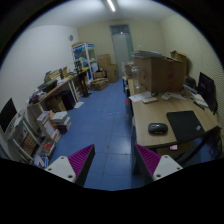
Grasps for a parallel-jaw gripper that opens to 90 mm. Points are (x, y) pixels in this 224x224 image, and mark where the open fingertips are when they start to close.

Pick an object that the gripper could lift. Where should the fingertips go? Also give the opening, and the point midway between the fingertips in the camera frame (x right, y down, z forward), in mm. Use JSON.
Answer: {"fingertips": [[160, 122], [162, 135]], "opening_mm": 88, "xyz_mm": [242, 83, 375]}

